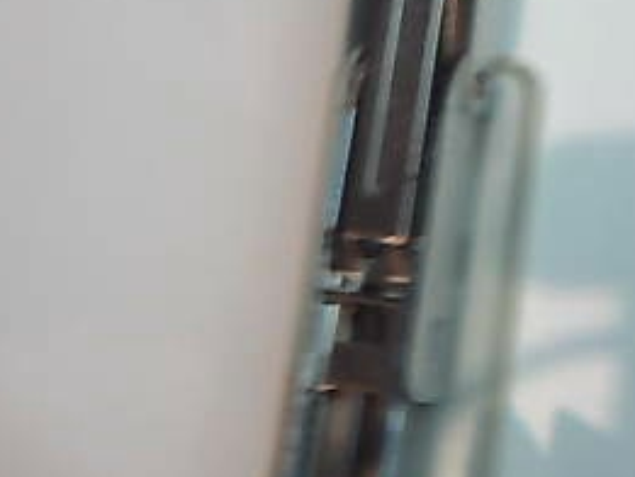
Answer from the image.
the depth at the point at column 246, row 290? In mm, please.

201 millimeters from the camera.

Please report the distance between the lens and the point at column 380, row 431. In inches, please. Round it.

Somewhere near 6 inches.

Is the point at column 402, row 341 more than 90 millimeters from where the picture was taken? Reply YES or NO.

YES

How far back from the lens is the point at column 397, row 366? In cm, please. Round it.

Around 16 centimeters.

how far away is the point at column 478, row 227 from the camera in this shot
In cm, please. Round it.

The point at column 478, row 227 sits about 18 centimeters away.

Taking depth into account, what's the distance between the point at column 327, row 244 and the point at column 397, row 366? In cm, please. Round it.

Close to 2 centimeters.

